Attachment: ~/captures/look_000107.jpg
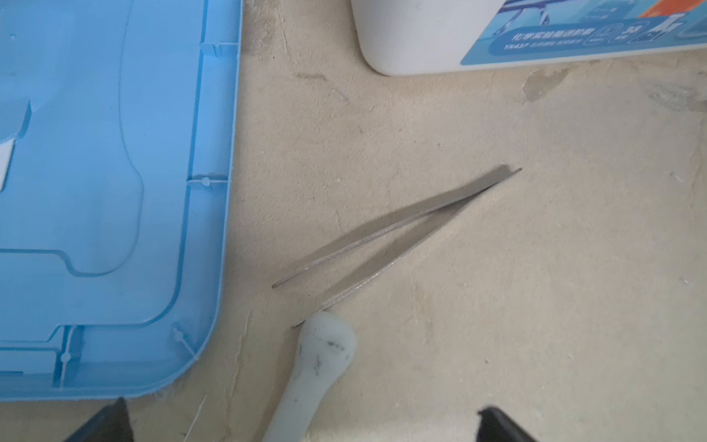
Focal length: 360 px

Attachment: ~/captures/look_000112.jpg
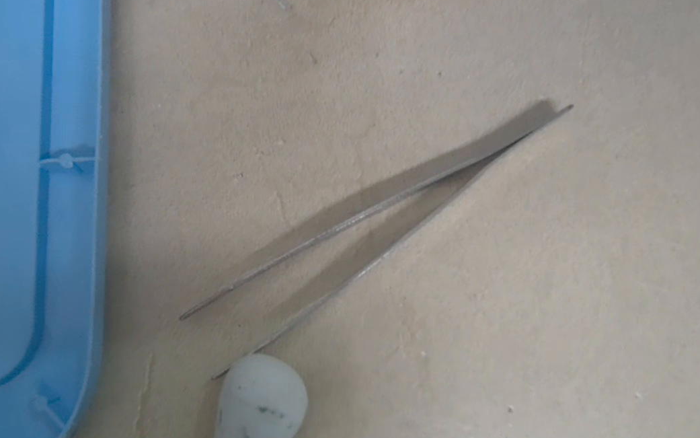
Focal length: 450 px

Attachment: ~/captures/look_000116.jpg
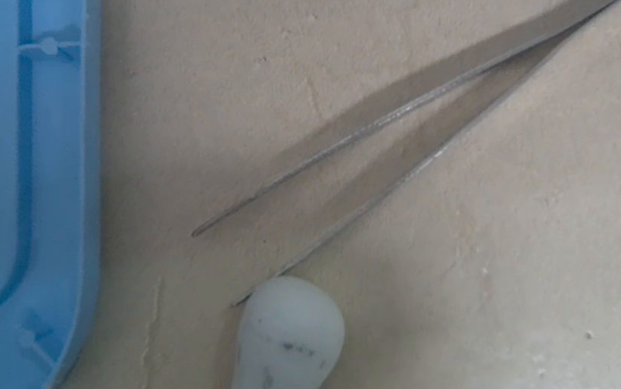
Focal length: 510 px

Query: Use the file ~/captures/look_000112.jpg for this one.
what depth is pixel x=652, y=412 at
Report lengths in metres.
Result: 0.154 m.
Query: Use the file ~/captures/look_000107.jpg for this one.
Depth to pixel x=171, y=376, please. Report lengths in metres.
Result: Somewhere near 0.139 m.
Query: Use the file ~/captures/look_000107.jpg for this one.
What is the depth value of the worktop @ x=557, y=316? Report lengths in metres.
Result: It's roughly 0.192 m from the lens.
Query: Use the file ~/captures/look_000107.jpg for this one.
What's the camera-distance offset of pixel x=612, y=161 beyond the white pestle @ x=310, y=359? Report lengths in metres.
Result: 0.074 m more distance.
